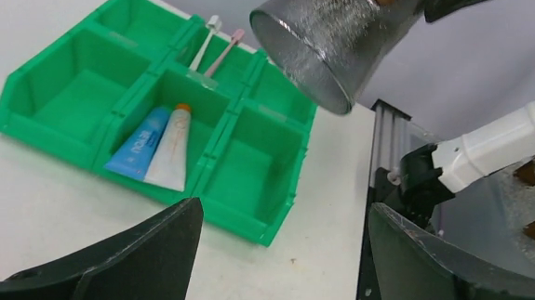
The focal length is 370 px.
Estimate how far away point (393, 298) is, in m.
0.111
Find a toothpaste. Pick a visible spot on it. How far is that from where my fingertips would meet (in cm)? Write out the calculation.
Where the fingertips would meet: at (283, 208), depth: about 14.9 cm
Toothpaste: at (131, 162), depth: about 44.0 cm
Forward = object depth - fingertip depth = 44.0 - 14.9 = 29.1 cm
Right of the fingertips: about -19.3 cm
Down from the fingertips: about -2.3 cm
Straight-line distance = sqrt(forward^2 + right^2 + down^2) = sqrt(29.1^2 + (-19.3)^2 + (-2.3)^2) = 35.0 cm
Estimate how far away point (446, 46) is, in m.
0.723
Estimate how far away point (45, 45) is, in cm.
54.7
